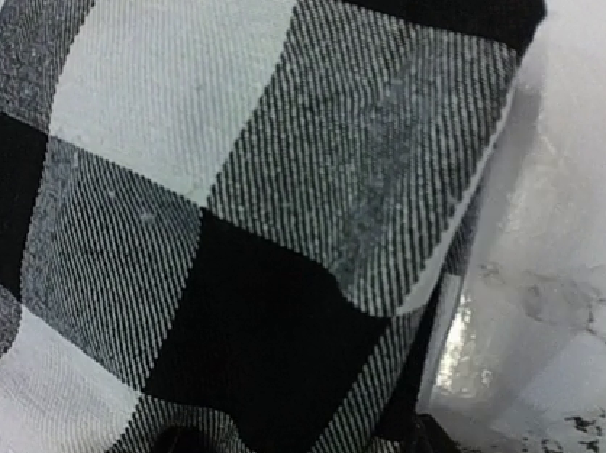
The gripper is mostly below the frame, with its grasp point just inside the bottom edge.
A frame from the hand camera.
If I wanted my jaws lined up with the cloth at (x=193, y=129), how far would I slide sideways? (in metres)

That's 0.016 m left.

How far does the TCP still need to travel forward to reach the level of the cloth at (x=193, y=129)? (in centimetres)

Roughly 1.3 cm ahead of the tips.

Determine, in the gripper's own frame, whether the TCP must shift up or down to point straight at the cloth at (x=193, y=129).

Go up.

